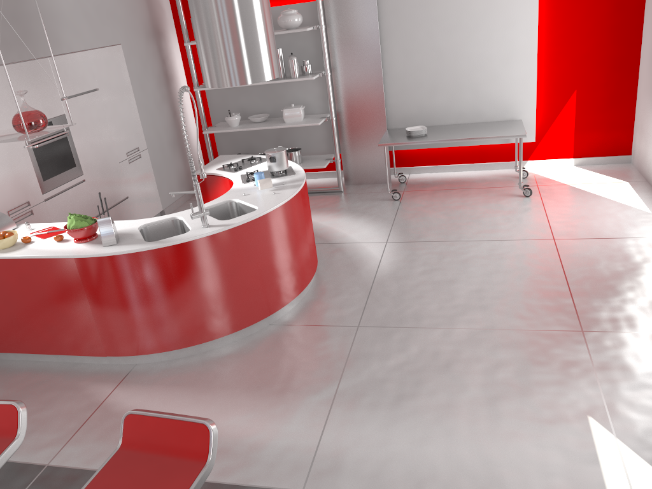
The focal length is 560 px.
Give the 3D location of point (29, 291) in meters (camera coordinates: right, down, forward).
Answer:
(-2.04, 0.32, 3.88)

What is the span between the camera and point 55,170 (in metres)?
5.18

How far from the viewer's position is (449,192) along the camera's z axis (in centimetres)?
650

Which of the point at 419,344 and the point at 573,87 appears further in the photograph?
the point at 573,87

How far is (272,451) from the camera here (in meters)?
3.04

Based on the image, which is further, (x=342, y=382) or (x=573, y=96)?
(x=573, y=96)

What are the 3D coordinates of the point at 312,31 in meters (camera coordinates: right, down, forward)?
(-0.15, -2.50, 6.62)

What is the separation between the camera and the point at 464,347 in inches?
145

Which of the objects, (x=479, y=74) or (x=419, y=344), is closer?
(x=419, y=344)

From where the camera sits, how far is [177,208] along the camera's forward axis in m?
7.22

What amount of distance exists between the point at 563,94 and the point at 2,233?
5.89 metres

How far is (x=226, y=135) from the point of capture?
24.3 ft

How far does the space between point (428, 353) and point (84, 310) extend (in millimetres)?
2326

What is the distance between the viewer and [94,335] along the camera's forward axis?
3.91 meters

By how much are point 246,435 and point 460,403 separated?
122cm

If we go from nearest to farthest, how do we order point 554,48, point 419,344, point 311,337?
1. point 419,344
2. point 311,337
3. point 554,48

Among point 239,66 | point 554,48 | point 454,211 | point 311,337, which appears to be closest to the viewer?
point 311,337

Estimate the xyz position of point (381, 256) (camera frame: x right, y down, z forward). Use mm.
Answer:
(502, 107, 5146)

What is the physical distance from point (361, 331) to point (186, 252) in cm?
134

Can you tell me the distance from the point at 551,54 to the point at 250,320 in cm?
472

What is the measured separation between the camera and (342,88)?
6740 mm

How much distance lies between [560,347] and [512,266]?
1183 mm

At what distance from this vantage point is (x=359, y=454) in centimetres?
294
